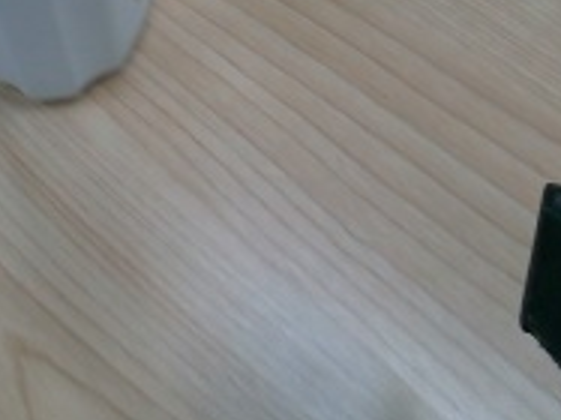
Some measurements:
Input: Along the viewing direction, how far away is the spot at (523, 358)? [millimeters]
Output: 150 mm
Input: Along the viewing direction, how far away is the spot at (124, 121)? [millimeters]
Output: 176 mm
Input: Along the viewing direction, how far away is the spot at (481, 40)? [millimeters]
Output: 193 mm
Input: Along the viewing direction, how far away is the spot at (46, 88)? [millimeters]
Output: 171 mm
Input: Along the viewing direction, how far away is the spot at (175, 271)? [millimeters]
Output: 155 mm
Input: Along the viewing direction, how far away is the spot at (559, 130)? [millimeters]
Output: 179 mm
